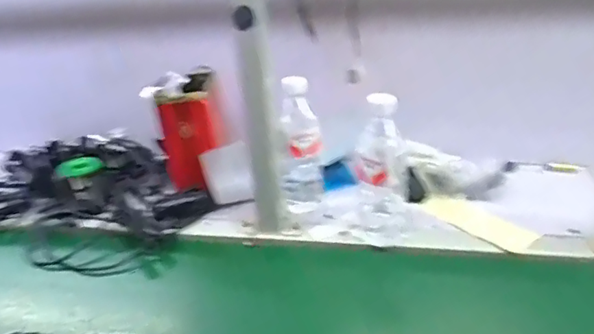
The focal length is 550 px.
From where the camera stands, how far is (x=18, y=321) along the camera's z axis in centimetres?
76.5

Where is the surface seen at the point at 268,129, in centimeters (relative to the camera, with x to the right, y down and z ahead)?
(-4.3, -5.6, 81.8)

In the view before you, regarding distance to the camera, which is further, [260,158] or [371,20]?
[371,20]

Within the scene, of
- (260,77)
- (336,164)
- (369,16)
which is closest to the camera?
(260,77)

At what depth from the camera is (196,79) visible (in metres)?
0.925

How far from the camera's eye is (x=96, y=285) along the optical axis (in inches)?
32.18

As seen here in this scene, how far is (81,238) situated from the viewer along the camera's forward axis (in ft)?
2.916

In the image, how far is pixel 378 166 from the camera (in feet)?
2.486

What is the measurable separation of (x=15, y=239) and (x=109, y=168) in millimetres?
203

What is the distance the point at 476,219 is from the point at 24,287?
2.340 feet

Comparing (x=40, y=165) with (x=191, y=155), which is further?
(x=40, y=165)

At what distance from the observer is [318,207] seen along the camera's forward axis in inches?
37.23

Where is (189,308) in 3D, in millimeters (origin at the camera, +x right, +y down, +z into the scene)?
(-167, 220, 841)

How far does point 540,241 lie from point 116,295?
643 millimetres

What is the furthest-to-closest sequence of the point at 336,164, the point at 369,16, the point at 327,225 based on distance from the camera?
the point at 369,16 → the point at 336,164 → the point at 327,225

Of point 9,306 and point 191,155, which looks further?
point 191,155

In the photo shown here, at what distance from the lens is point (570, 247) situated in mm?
777

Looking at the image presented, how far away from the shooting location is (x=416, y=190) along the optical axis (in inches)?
37.28

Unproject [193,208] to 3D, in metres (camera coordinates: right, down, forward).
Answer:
(-0.179, 0.072, 0.940)

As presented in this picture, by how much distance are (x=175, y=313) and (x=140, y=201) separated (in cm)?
19.0

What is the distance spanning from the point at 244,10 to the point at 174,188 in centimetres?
39.8

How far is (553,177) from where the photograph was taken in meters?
1.019

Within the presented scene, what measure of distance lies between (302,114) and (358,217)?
0.594ft
